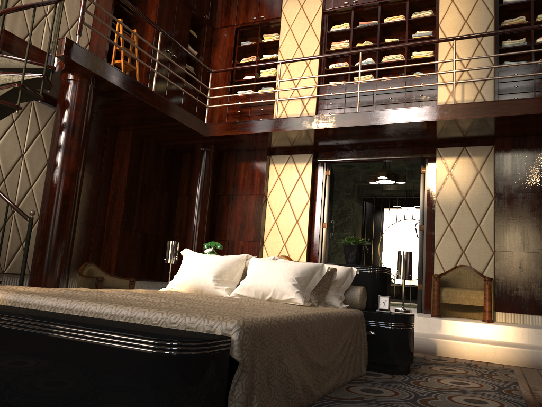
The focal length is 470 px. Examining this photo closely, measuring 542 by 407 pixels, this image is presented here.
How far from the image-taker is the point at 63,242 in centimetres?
400

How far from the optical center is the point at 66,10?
17.0 ft

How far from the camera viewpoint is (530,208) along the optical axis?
4.78 meters

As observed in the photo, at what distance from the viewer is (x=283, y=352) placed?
1.72 metres

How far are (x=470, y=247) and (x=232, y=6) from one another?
480 centimetres

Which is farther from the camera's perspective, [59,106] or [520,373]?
[59,106]

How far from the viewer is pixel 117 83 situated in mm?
4438

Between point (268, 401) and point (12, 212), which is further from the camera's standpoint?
point (12, 212)

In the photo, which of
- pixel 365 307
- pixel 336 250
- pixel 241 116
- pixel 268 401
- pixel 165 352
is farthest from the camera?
pixel 336 250

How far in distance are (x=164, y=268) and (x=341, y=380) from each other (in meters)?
4.39

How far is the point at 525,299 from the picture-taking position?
4.66 m

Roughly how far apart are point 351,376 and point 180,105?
187 inches

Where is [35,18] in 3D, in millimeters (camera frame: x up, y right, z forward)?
(1898, -2421, 4830)

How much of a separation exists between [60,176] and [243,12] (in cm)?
412

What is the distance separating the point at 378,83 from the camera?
5.87 m

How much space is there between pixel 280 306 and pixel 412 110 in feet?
10.4

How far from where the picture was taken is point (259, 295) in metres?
2.70

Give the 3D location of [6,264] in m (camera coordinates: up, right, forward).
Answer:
(-0.59, -2.56, 4.54)

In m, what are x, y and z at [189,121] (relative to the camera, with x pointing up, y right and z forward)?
(0.97, -0.95, 5.52)

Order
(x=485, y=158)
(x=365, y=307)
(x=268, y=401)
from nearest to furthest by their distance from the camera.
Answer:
(x=268, y=401)
(x=365, y=307)
(x=485, y=158)

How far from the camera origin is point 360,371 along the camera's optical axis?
8.77ft

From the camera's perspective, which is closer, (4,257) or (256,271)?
(256,271)

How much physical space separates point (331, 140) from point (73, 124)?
2844 mm
